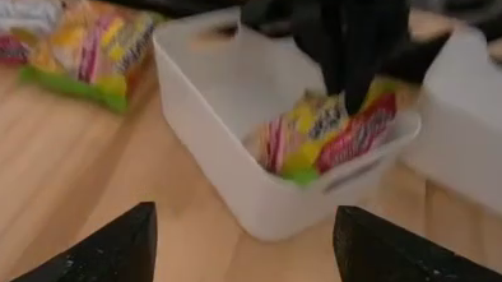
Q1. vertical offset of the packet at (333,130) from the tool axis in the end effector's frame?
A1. Move the gripper 1.2 inches down.

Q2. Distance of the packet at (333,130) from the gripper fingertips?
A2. About 7.9 inches from the packet at (333,130).

